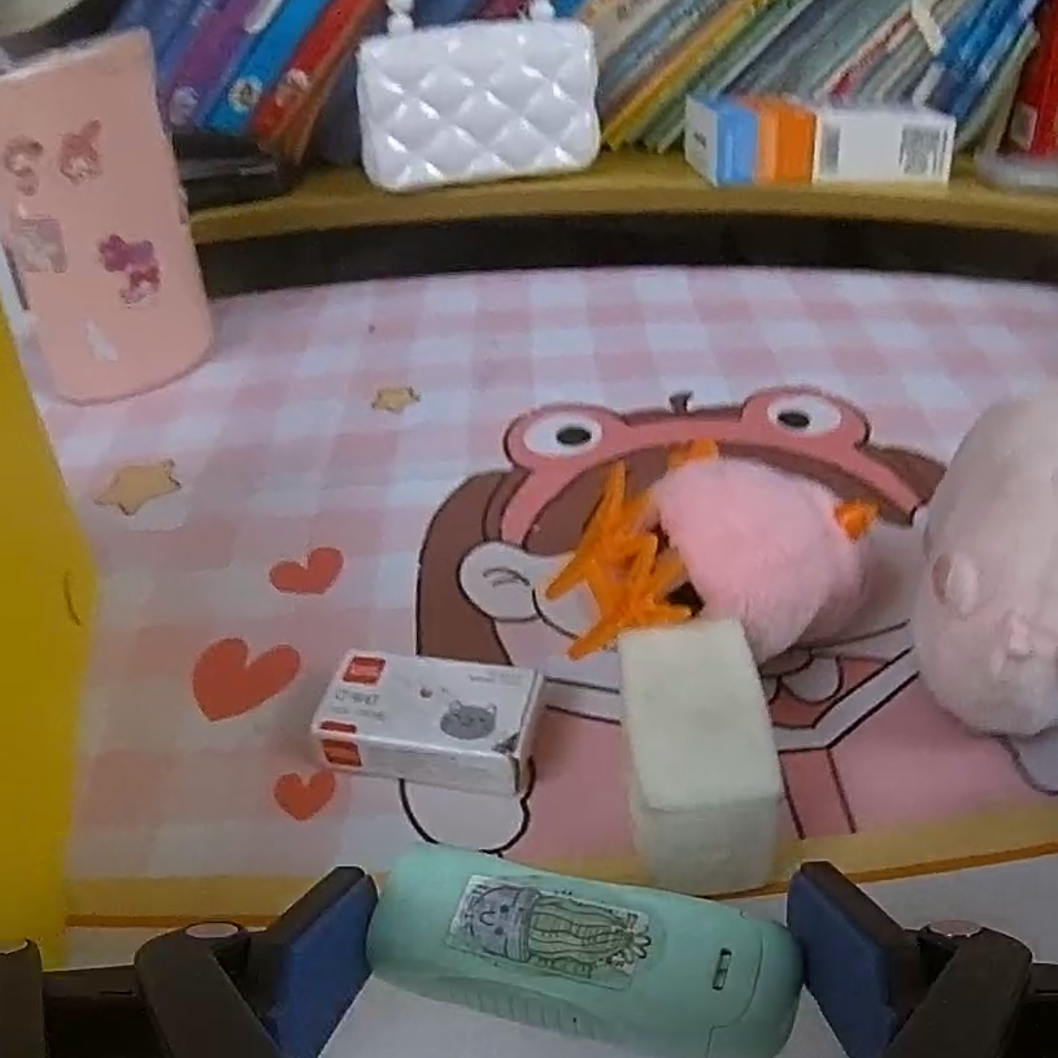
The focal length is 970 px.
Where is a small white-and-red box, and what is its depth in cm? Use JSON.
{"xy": [429, 722], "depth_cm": 23.4}
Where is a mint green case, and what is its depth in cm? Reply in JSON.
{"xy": [558, 930], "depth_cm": 13.3}
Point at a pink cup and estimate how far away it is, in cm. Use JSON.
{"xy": [91, 222], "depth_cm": 33.4}
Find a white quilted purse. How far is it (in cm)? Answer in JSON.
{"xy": [474, 99], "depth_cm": 42.5}
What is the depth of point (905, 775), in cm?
23.8
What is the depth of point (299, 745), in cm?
24.8
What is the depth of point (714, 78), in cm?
46.9
